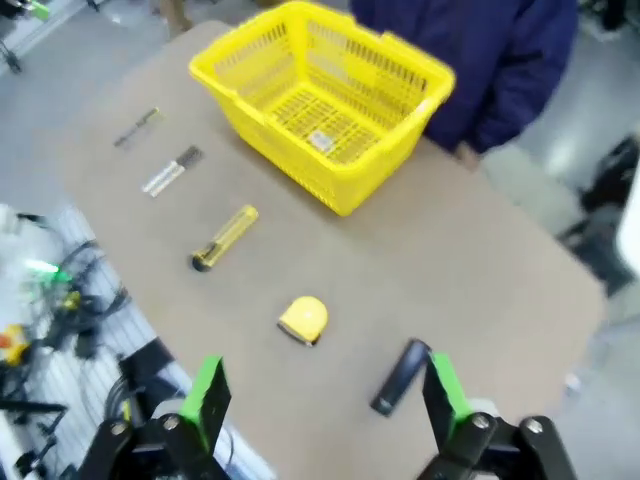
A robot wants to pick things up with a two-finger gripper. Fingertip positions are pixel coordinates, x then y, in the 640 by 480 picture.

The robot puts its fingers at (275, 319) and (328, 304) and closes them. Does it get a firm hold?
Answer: Yes

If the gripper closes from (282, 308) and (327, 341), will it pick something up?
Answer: Yes

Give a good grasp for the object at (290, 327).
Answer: [[277, 333], [330, 308]]

